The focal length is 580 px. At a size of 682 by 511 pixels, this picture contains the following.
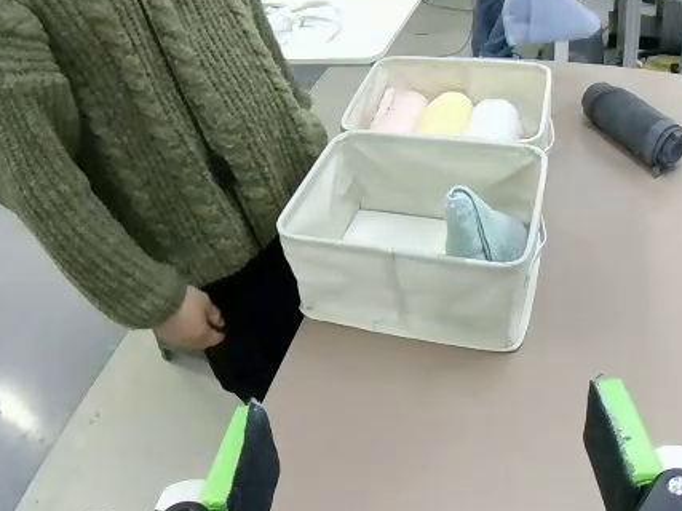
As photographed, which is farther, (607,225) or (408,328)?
(607,225)

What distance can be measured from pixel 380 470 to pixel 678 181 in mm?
634

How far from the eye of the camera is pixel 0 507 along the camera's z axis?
4.904 ft

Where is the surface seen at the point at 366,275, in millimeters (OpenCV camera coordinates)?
(27, 21, 622)

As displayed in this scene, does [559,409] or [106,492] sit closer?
[559,409]

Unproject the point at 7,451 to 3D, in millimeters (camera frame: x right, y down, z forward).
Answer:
(-1123, 656, 1645)

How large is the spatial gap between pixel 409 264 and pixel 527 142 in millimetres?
252

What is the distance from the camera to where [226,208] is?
0.708m

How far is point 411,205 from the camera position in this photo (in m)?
0.809

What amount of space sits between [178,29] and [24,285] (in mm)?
2082

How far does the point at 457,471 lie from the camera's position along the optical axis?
0.544m

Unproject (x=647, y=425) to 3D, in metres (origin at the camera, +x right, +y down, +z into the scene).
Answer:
(0.321, 0.182, 0.535)

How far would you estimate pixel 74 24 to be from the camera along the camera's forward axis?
19.66 inches

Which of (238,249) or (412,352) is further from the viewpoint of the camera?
(238,249)

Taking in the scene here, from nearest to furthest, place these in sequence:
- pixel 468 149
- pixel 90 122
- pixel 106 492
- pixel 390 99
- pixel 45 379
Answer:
1. pixel 90 122
2. pixel 468 149
3. pixel 390 99
4. pixel 106 492
5. pixel 45 379

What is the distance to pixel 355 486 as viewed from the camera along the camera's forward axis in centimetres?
54.9

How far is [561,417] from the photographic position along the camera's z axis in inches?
22.19

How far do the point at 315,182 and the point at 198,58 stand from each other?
0.208m

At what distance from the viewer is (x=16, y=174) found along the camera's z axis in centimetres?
49.0

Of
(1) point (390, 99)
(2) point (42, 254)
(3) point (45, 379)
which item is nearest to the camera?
(1) point (390, 99)

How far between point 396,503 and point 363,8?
1.329 m

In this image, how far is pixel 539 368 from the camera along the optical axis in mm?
612

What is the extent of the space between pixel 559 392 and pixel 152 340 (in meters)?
1.608
